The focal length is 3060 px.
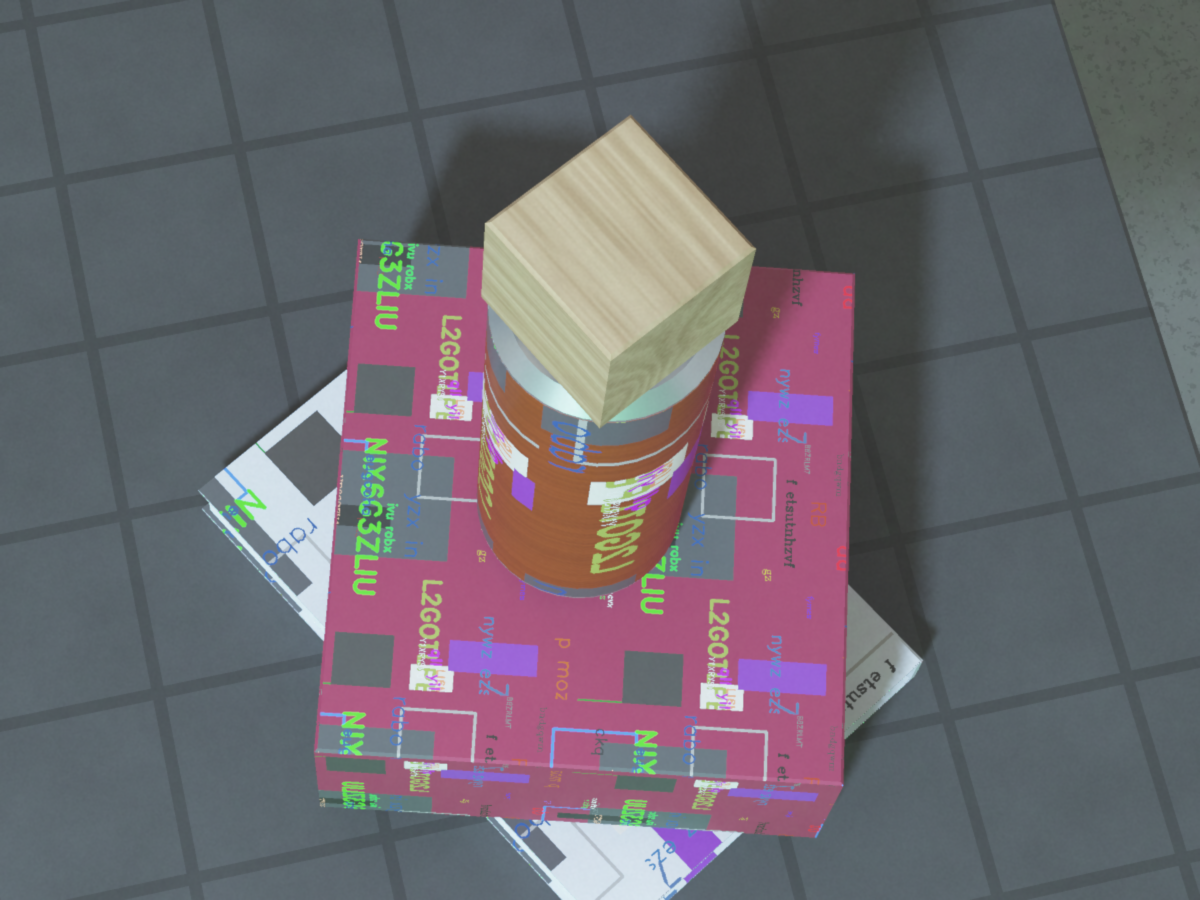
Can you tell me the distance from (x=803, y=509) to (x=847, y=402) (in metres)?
0.033

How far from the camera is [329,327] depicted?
0.894m

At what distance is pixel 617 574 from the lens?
0.773 metres

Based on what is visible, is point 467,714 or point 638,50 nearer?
point 467,714

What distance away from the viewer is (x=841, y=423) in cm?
81.2

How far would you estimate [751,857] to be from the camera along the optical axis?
84.5 centimetres

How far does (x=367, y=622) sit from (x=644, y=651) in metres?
0.072

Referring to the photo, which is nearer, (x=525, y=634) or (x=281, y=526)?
(x=525, y=634)

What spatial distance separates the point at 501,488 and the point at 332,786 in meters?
0.112

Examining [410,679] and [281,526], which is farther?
[281,526]

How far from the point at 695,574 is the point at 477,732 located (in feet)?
0.232

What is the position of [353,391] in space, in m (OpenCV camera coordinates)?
(-0.065, -0.015, 0.807)

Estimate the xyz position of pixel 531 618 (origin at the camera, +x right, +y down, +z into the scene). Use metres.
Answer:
(-0.018, 0.043, 0.788)

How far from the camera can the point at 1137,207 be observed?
6.455 feet

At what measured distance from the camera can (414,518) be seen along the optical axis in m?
0.796

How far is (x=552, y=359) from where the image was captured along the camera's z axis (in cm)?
65.9

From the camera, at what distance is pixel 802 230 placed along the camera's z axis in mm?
914
